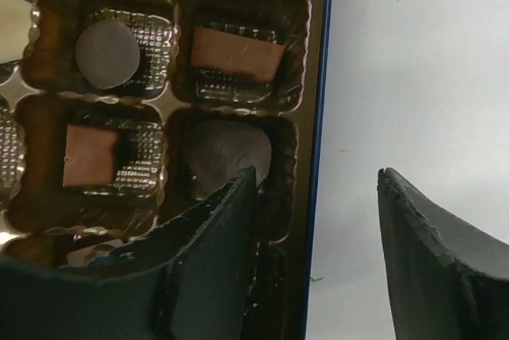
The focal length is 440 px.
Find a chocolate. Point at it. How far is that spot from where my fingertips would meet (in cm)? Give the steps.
Where the fingertips would meet: pixel (316, 176), depth ≈ 15.0 cm
Chocolate: pixel (106, 49), depth ≈ 15.8 cm
Forward = object depth - fingertip depth = 15.8 - 15.0 = 0.8 cm
Right of the fingertips ≈ -7.6 cm
Down from the fingertips ≈ -4.5 cm
Distance = sqrt(forward^2 + right^2 + down^2) = sqrt(0.8^2 + (-7.6)^2 + (-4.5)^2) = 8.9 cm
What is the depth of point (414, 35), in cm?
21.0
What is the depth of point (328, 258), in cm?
20.1
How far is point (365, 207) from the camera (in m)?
0.205
